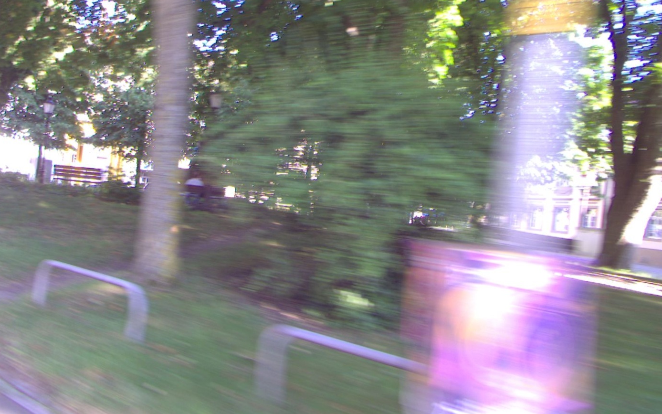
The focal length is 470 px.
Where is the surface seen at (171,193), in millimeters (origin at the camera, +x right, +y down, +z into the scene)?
(-1864, -154, 5377)

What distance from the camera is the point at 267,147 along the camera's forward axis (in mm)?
5190

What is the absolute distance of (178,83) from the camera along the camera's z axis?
17.5 ft

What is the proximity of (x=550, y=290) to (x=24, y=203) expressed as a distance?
13.1m

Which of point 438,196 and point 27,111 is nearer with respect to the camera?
point 438,196

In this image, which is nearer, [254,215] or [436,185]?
[436,185]

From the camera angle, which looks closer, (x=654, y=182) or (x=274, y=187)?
(x=274, y=187)

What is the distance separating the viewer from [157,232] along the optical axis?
5.34m

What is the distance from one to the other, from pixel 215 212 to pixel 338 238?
10.8 m

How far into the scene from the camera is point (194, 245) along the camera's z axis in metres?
9.22

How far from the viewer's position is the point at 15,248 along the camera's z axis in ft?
23.5

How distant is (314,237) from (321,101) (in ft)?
4.46

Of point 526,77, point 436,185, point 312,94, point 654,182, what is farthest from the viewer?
point 654,182

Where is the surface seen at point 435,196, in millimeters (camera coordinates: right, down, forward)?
(955, -96, 4441)

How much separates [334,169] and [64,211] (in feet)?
31.0

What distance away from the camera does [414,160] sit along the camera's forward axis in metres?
4.32

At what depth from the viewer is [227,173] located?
15.3 feet

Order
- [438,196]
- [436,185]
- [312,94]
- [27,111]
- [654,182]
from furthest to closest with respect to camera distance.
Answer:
1. [27,111]
2. [654,182]
3. [312,94]
4. [438,196]
5. [436,185]

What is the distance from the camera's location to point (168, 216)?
536 centimetres

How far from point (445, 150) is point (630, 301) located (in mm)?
4542

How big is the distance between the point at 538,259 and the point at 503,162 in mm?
3358

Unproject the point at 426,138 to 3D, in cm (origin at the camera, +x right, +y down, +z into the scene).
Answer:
(91, -63, 459)

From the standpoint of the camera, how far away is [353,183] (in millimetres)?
4219
